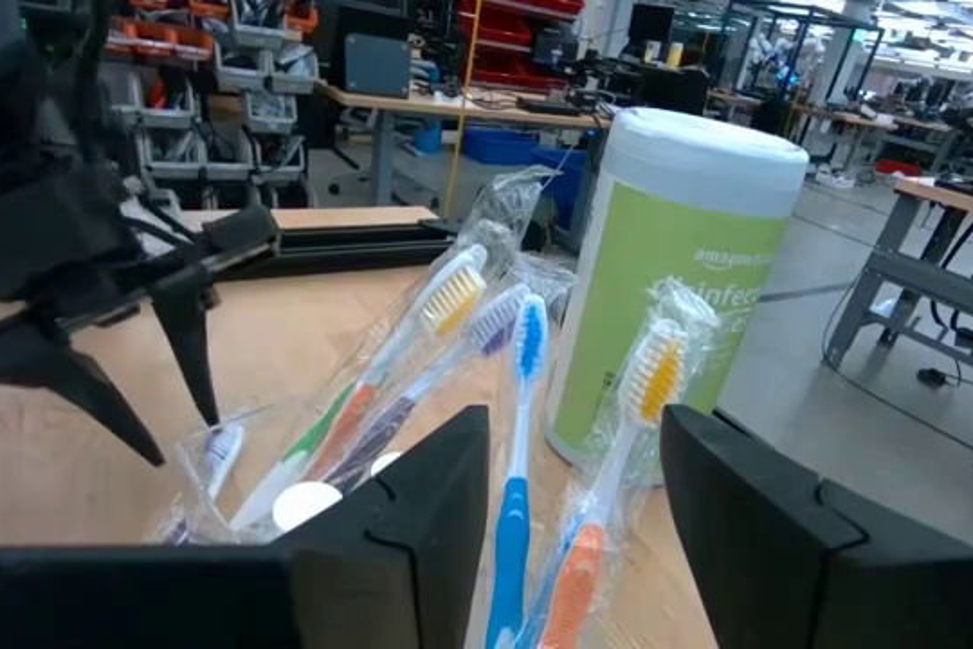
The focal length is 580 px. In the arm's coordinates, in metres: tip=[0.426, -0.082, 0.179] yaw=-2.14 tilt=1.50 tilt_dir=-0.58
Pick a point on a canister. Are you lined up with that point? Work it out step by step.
Canister: at (671, 271)
Where the gripper would land if lowered vertically: below the image
Error right in the image: about 0.073 m
Error up in the image: about 0.192 m
Image right, in the arm's axes = (cos(yaw), sin(yaw)) = (cos(-2.14), sin(-2.14)) = (-0.539, -0.842)
Image up, in the arm's axes = (-sin(yaw), cos(yaw)) = (0.842, -0.539)
Move = error right * image right + error up * image up = 0.073 * (-0.539, -0.842) + 0.192 * (0.842, -0.539) = (0.122, -0.165) m
Target = tip + move = (0.426, -0.082) + (0.122, -0.165) = (0.548, -0.247) m
Distance to move = sqrt(0.122^2 + (-0.165)^2) = 0.205 m
Lined up (within 0.02 m)? 0.205 >= 0.02, so no
